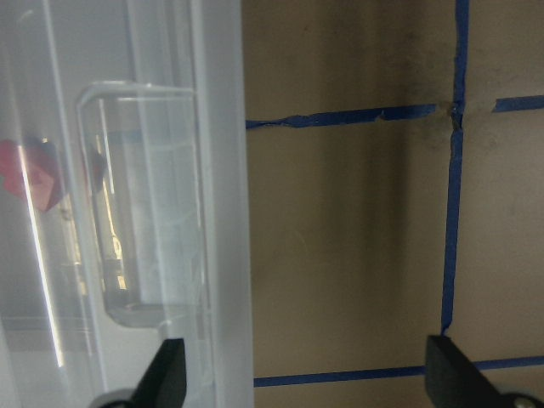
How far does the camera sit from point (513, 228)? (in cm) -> Around 33.2 cm.
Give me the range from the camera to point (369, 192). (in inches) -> Around 12.7 in.
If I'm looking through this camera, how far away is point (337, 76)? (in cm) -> Around 29.7 cm.
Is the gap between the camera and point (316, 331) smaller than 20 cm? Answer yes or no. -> No.
